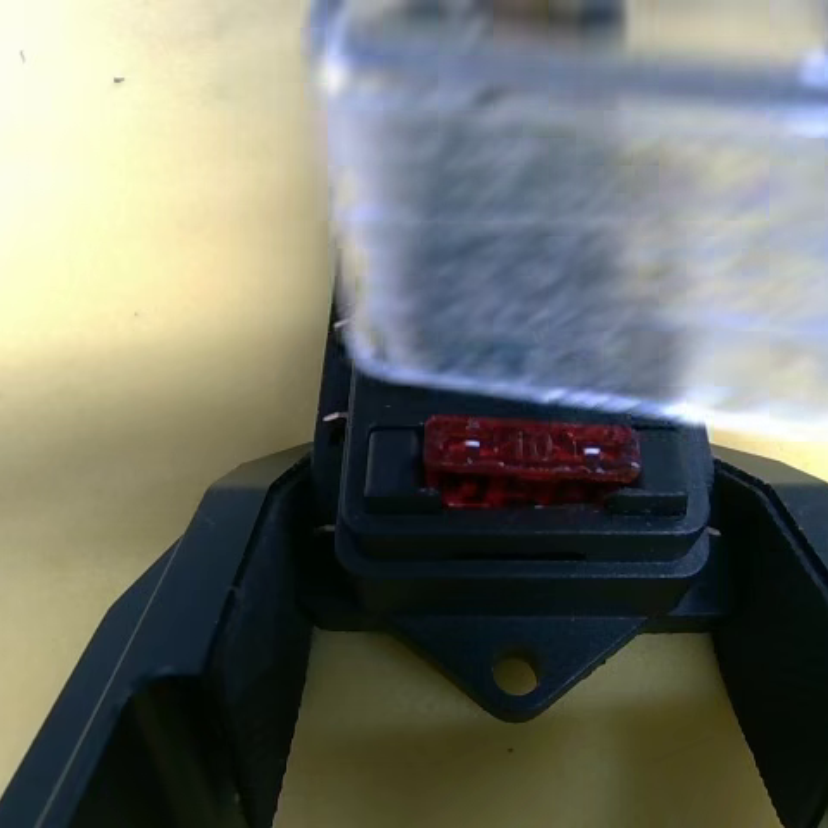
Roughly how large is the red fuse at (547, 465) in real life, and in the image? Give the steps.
Actual span ~ 2.1 cm
Edges: (425, 460), (638, 470)
Span in the image = sqrt((638 - 425)**2 + (470 - 460)**2) = 213 px
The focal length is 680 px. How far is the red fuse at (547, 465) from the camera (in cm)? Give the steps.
Distance = focal length * actual span / span in the image = 680 * 2.1 / 213 = 6.7 cm
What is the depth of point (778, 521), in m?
0.070
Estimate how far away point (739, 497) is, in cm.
7.7
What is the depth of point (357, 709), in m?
0.084
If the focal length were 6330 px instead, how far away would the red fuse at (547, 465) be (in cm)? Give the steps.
Distance = focal length * actual span / span in the image = 6330 * 2.1 / 213 = 62.4 cm
